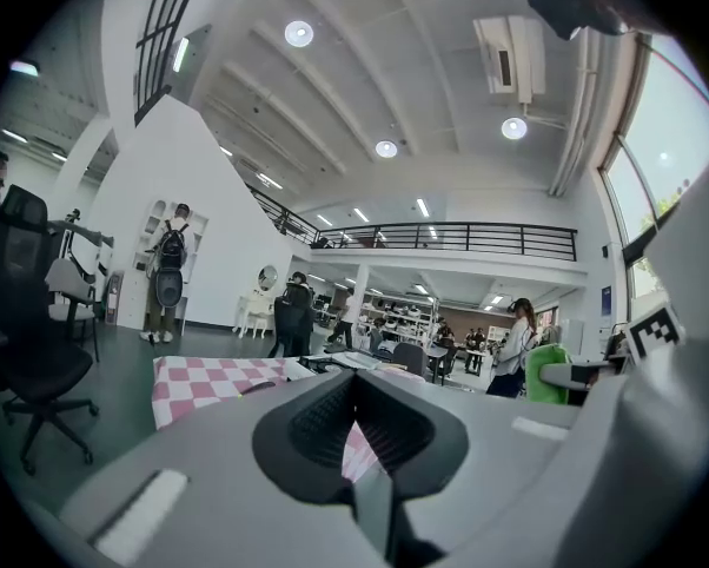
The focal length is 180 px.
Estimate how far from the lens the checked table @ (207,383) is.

394 millimetres

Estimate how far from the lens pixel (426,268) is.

3826 millimetres

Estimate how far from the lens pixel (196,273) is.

2337 millimetres

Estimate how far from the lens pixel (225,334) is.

2760 millimetres

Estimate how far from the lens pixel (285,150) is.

4694 millimetres

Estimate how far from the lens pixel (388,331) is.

4262 millimetres

